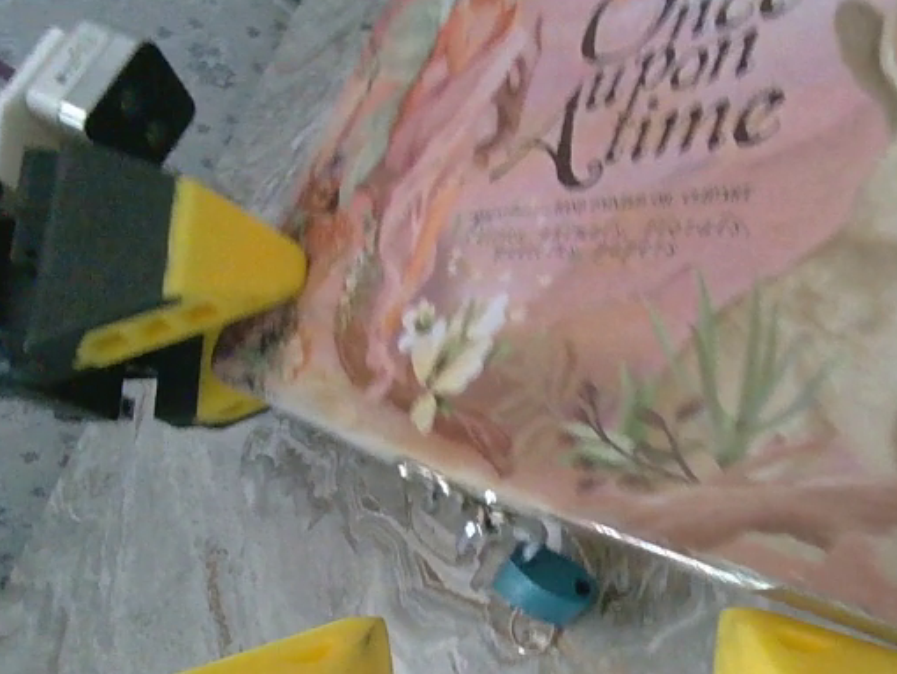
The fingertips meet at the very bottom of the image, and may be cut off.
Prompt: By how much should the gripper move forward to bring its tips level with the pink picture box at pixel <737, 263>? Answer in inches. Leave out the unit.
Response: 1.2

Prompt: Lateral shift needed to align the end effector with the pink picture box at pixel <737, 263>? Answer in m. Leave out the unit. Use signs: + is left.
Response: -0.027

